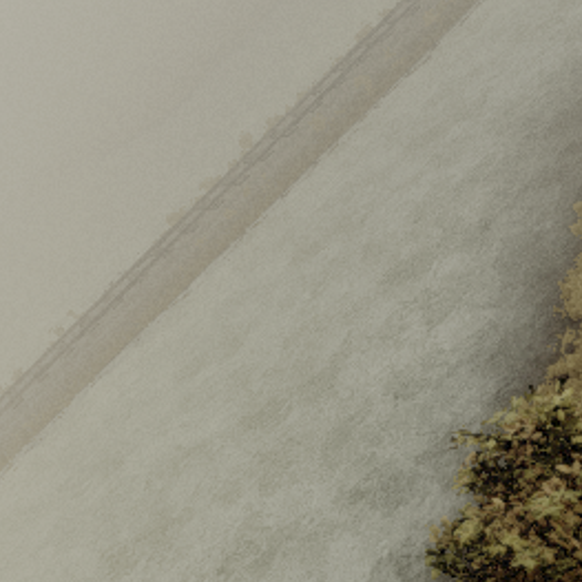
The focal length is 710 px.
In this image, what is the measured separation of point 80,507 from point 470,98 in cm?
1728

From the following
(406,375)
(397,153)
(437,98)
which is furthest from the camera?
(437,98)

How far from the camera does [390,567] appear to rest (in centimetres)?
1129

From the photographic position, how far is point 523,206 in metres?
17.7

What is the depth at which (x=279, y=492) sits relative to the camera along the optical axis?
47.9 ft

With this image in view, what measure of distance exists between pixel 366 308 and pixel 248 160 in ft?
49.7

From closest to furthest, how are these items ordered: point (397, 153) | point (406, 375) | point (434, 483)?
point (434, 483)
point (406, 375)
point (397, 153)

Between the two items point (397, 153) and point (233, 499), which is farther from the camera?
point (397, 153)

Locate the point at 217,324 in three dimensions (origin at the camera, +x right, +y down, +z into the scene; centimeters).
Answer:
(-246, 119, 2335)

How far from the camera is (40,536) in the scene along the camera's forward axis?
760 inches

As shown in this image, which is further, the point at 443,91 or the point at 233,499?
the point at 443,91

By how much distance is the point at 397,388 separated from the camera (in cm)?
1511

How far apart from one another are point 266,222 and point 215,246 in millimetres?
2113

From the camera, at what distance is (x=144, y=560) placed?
50.5ft

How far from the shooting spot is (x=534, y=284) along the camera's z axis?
15.1 m

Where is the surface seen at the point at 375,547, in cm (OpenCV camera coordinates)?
(144, 441, 1184)

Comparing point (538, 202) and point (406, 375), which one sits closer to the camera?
point (406, 375)

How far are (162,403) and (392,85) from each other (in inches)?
627

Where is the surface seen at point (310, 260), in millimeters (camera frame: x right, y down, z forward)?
(472, -758, 22733)

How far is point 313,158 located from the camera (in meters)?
29.2
